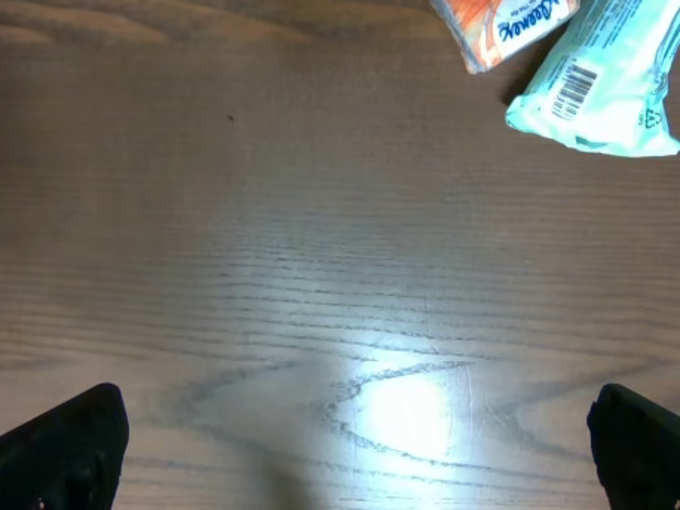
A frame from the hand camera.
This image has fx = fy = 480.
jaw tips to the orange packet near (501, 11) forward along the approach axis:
16 cm
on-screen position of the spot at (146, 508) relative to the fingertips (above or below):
below
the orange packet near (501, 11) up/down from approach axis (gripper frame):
7 cm up
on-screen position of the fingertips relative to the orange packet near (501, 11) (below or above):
below
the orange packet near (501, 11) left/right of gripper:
right
